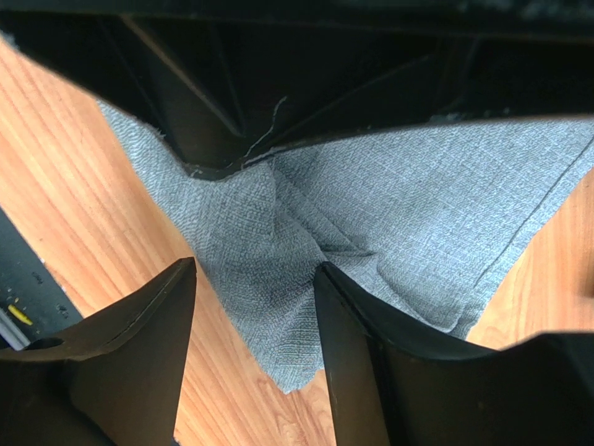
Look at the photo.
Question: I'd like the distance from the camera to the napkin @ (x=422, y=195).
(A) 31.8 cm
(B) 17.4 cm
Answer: B

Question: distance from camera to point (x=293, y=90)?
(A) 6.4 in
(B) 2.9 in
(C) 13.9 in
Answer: B

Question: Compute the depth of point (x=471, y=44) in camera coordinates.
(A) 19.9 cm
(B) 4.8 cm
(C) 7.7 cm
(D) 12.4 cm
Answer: B

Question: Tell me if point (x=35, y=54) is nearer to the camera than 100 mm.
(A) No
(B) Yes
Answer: B

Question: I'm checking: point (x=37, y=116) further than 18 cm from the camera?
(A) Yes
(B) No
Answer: B

